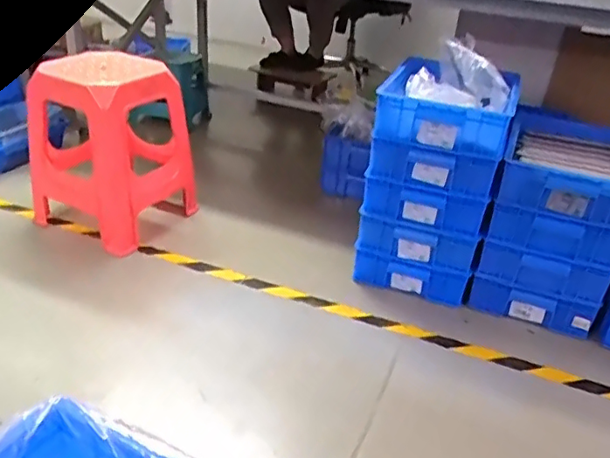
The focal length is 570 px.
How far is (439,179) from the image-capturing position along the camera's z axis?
4.116 ft

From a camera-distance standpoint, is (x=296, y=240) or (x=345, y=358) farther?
(x=296, y=240)

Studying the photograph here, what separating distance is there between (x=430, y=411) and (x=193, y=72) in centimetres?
152.7

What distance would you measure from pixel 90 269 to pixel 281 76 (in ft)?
4.547

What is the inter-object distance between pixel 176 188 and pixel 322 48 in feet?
3.466

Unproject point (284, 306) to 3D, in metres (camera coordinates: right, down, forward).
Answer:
(-0.049, 0.184, 1.364)

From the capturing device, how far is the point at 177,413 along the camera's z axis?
1.149 m

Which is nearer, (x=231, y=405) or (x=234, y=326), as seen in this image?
(x=231, y=405)

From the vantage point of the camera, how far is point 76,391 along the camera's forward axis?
1277mm

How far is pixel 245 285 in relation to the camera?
144.2cm

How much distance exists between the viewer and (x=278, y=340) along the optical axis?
49.68 inches

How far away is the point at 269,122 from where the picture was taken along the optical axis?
248.3 centimetres

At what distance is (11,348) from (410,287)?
1.003m

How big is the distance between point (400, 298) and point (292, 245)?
1.132ft

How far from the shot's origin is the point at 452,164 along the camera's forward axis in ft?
4.016

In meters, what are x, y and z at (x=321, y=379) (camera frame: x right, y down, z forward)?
(0.034, 0.316, 1.202)

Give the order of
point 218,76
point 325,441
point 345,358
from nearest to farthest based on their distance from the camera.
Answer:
1. point 325,441
2. point 345,358
3. point 218,76

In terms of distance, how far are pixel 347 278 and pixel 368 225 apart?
186mm

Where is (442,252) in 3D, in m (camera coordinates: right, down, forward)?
(0.326, 0.055, 1.360)

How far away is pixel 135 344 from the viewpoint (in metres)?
1.291

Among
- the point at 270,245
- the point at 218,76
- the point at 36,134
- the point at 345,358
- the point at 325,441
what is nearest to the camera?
the point at 325,441

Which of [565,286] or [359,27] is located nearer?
[565,286]

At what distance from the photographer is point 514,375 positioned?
1264 millimetres
